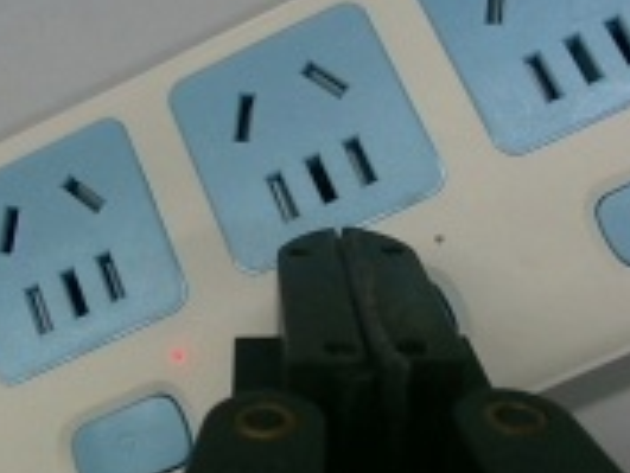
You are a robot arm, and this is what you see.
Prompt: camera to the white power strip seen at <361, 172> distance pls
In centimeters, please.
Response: 11.5cm

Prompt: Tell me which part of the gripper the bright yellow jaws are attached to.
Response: The jaws are black, not yellow.

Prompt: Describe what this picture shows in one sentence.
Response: A black gripper is positioned over a whitish power strip with light blue socket panels and blue buttons, and a small red light glows on the strip.

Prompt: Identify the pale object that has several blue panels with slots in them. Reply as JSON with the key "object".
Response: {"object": "power strip"}

